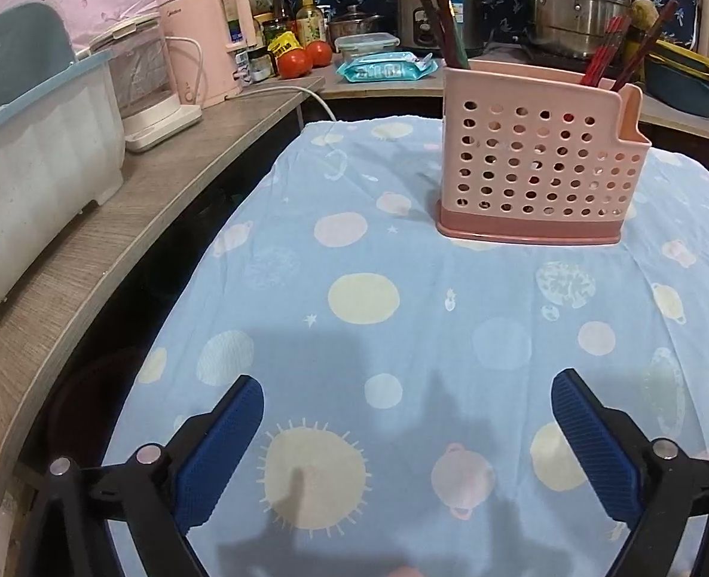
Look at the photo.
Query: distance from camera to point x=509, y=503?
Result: 16.2 cm
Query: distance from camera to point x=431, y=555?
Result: 15.1 cm
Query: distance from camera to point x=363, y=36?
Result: 80.5 cm
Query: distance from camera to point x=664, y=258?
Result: 25.9 cm
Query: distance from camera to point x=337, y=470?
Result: 19.2 cm
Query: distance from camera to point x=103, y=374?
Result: 50.9 cm
